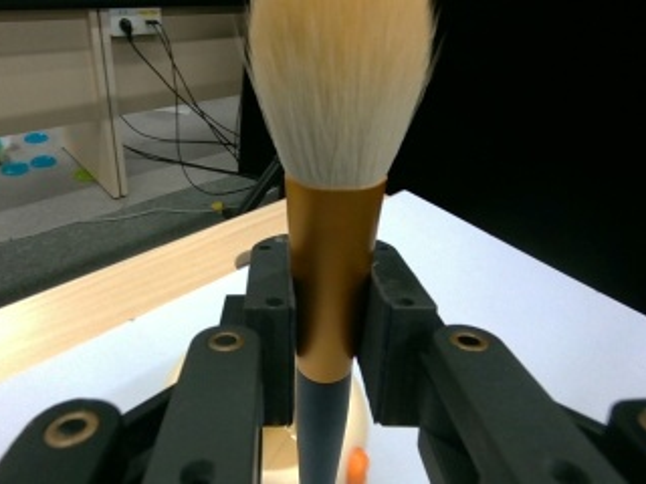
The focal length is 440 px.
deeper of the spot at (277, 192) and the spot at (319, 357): the spot at (277, 192)
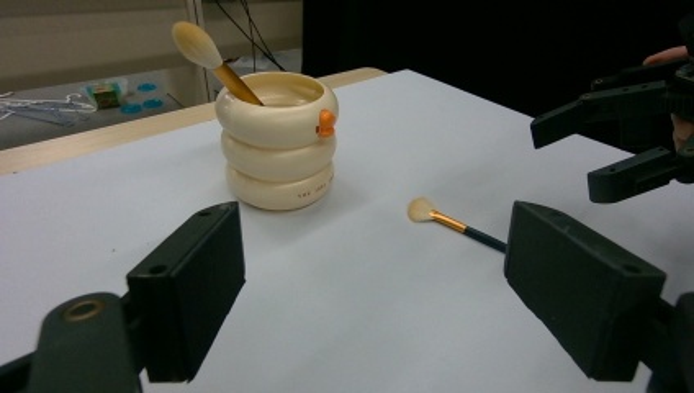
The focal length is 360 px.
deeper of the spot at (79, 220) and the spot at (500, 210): the spot at (500, 210)
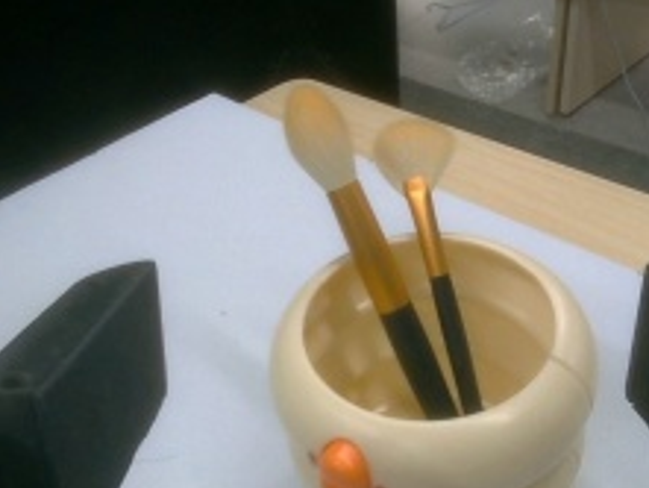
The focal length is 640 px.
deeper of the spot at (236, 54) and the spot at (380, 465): the spot at (236, 54)
